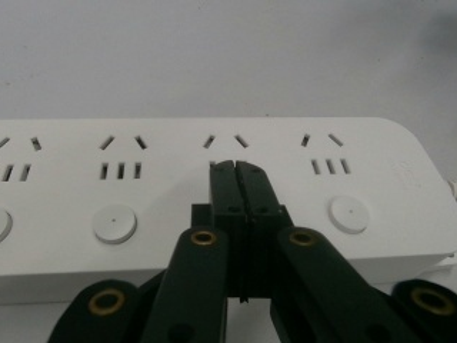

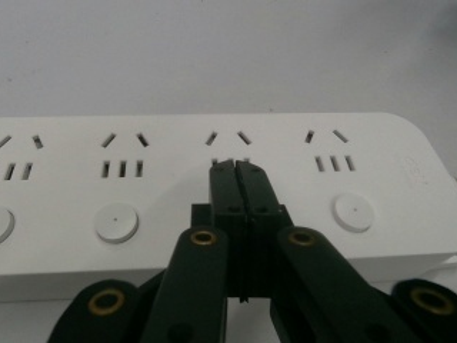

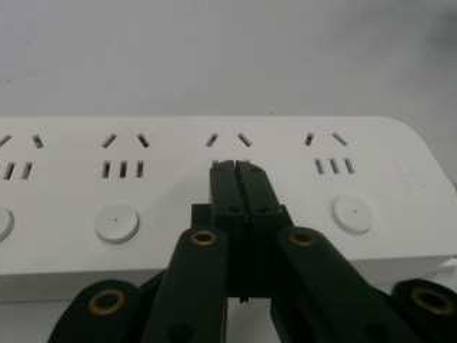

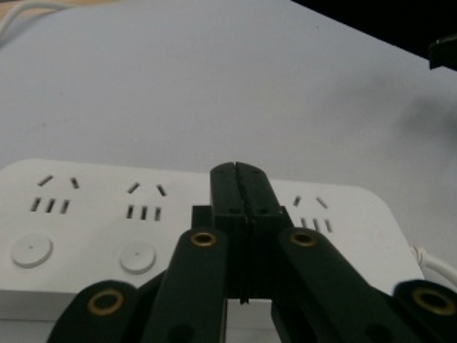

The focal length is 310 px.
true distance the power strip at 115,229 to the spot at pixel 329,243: 0.09 m.
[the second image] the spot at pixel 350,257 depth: 0.11 m.
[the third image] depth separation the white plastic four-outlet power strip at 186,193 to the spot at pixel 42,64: 0.07 m.
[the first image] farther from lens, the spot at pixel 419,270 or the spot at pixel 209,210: The spot at pixel 419,270.
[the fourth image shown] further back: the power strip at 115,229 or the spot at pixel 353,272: The power strip at 115,229.
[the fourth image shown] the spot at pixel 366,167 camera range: 0.24 m.
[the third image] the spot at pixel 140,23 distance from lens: 0.22 m.
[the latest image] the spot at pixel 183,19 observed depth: 0.37 m.
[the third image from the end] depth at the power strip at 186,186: 0.11 m.
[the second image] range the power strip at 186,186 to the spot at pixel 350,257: 0.06 m.
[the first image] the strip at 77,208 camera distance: 0.10 m.
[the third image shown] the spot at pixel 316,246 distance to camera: 0.07 m.
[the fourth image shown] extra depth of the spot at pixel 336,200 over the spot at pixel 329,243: 0.10 m.
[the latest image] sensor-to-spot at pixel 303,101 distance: 0.29 m.
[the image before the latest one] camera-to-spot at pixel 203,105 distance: 0.18 m.
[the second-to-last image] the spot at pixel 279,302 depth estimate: 0.08 m.
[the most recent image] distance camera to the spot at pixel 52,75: 0.25 m.
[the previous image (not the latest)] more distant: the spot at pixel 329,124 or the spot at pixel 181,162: The spot at pixel 329,124.
